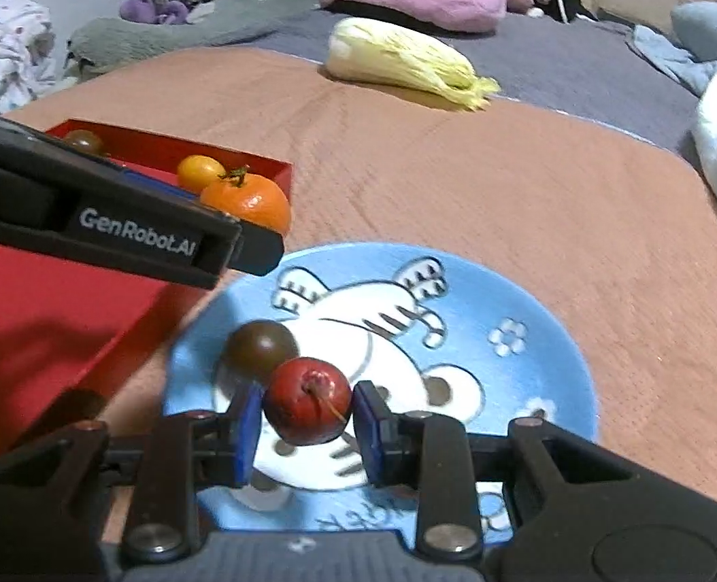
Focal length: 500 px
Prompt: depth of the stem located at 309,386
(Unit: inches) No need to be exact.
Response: 5 inches

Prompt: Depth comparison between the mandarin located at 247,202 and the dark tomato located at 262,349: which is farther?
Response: the dark tomato

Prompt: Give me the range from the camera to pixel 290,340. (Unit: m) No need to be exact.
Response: 0.24 meters

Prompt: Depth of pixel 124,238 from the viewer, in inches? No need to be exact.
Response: 4 inches

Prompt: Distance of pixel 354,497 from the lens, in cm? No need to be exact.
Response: 21 centimeters

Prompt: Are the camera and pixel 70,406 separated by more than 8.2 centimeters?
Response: yes

